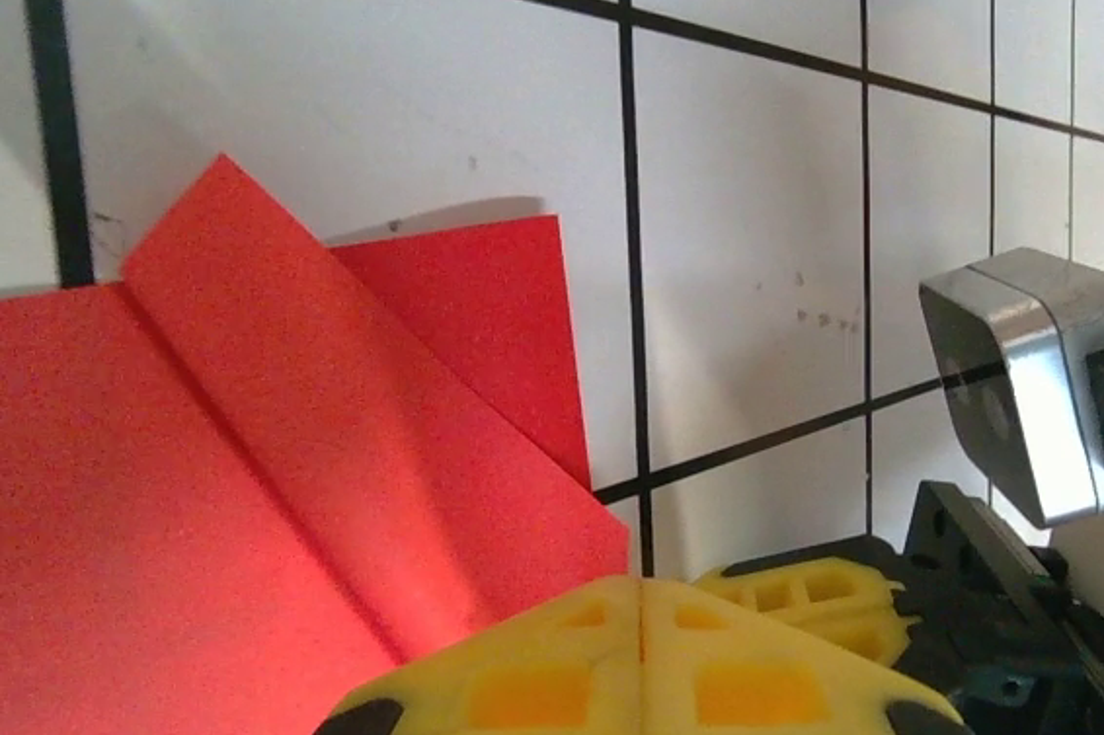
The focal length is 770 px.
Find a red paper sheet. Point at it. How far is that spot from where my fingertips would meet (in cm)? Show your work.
Where the fingertips would meet: at (632, 618), depth: about 9.4 cm
Red paper sheet: at (453, 527), depth: about 13.6 cm
Forward = object depth - fingertip depth = 13.6 - 9.4 = 4.2 cm
Right of the fingertips: about -3.1 cm
Down from the fingertips: about -0.1 cm
Straight-line distance = sqrt(forward^2 + right^2 + down^2) = sqrt(4.2^2 + (-3.1)^2 + (-0.1)^2) = 5.2 cm
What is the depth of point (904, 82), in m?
0.245
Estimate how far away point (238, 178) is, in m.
0.108
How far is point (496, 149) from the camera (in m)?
0.140
